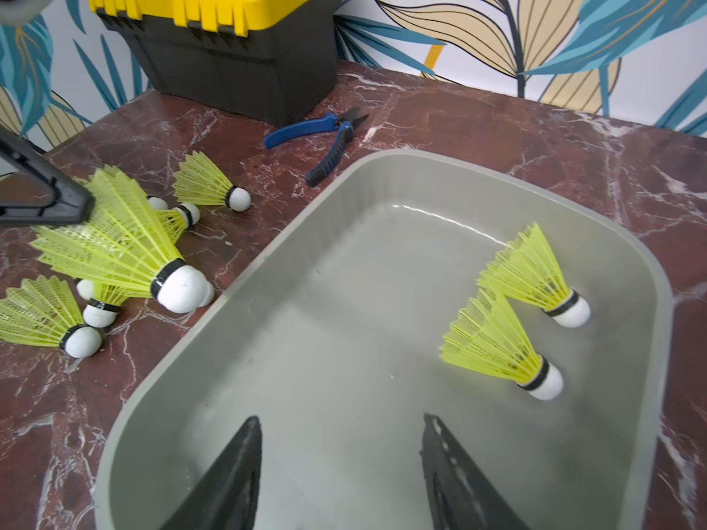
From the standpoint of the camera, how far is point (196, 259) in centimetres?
32.7

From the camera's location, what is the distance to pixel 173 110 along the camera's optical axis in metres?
0.508

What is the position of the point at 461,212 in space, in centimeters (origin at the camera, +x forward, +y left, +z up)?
(30.8, -11.0, 5.0)

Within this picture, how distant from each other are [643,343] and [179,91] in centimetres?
66.9

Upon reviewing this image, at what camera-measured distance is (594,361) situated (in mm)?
230

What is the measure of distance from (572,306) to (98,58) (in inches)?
31.87

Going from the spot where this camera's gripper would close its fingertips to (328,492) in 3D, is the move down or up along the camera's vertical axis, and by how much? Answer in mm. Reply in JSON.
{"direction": "down", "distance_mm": 97}

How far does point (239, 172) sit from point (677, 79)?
55.2 centimetres

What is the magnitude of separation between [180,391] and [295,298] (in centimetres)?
11.4

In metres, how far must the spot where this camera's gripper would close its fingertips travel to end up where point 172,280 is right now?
0.121

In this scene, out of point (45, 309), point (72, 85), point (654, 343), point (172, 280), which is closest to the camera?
point (172, 280)

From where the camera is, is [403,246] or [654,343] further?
[403,246]

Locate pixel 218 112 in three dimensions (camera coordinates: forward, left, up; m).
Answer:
(0.489, 0.228, 0.240)

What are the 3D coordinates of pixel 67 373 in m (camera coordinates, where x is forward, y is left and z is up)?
(0.267, 0.268, -0.095)

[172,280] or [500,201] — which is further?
[500,201]

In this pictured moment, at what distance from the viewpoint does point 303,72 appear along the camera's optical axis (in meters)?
0.408

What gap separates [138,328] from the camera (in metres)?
0.286

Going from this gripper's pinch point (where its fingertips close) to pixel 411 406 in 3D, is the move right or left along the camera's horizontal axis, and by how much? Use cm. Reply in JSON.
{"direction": "right", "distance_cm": 4.7}

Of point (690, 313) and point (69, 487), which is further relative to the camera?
point (690, 313)

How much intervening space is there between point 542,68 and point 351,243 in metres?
0.377

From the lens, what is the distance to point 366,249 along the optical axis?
0.313 m

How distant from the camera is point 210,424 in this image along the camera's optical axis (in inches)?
9.11

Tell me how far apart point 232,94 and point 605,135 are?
1.664ft

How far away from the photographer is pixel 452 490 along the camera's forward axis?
73mm

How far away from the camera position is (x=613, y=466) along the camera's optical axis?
0.166 meters

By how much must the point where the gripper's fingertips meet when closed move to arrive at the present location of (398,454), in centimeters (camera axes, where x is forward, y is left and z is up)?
(12.0, -3.6, -7.6)

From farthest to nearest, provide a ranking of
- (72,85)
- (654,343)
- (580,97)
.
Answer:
1. (72,85)
2. (580,97)
3. (654,343)
